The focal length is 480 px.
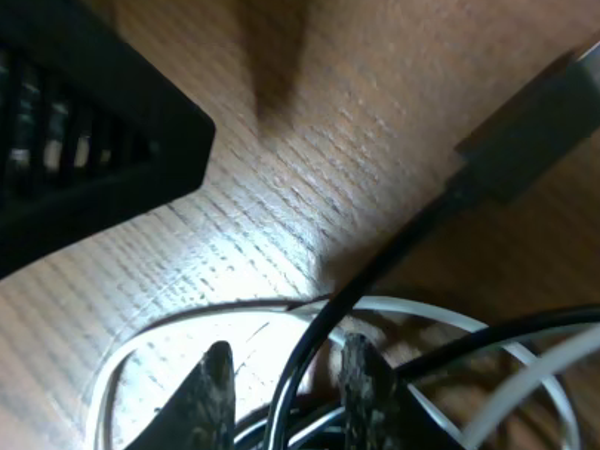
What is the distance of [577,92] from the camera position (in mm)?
97

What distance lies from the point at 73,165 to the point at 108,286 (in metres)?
0.070

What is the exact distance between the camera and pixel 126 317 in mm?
136

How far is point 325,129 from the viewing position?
0.371ft

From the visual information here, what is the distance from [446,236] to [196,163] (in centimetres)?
5.8

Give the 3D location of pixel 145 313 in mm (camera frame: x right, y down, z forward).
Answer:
(-44, 25, 134)

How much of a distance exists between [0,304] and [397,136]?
131 mm

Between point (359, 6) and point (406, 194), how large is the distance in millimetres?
44

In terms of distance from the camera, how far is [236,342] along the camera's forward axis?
12.9 cm

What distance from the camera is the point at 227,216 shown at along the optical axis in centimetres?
12.3

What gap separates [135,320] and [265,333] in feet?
0.128

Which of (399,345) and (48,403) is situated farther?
(48,403)

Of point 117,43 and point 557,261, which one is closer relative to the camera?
point 117,43

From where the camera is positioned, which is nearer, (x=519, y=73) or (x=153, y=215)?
(x=519, y=73)

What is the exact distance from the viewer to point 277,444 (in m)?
0.120

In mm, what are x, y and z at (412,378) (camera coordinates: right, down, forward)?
(27, 36, 116)

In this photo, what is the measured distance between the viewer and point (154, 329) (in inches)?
5.29

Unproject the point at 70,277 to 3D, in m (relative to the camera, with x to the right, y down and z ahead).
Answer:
(-0.068, 0.015, 0.139)

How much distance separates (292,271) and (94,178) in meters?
0.059

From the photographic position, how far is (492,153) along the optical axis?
0.103 metres

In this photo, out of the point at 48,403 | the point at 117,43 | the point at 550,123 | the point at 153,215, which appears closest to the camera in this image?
the point at 117,43

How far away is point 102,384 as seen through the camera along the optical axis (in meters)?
0.142

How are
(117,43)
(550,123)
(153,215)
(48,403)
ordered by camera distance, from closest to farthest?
(117,43), (550,123), (153,215), (48,403)
